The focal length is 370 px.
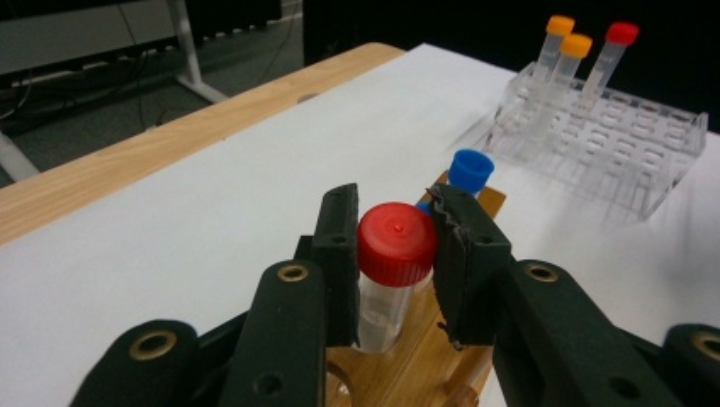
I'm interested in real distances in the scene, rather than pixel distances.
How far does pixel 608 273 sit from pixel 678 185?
177 mm

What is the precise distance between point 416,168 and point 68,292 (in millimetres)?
277

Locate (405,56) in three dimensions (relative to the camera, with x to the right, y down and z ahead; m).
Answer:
(0.068, -0.224, 0.560)

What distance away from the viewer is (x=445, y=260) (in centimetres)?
8.6

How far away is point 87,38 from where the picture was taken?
1349mm

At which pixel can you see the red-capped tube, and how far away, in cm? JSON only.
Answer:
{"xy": [393, 275], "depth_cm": 8.9}

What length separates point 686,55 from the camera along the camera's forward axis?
725 mm

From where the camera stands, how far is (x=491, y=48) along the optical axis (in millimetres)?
1025

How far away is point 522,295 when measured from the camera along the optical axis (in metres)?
0.064

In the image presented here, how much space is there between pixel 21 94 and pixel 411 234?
205.2 cm

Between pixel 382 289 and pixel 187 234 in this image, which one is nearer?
pixel 382 289

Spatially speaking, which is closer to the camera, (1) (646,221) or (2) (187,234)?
(2) (187,234)

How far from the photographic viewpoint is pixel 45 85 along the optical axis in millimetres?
1633

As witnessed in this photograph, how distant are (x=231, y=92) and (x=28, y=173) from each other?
846 mm

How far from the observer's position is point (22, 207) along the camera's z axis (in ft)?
0.975

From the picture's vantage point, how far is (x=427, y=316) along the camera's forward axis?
0.442 ft

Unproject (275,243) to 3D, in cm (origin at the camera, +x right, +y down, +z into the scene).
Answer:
(-6.1, 2.8, 26.6)

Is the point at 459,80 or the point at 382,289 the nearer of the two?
the point at 382,289
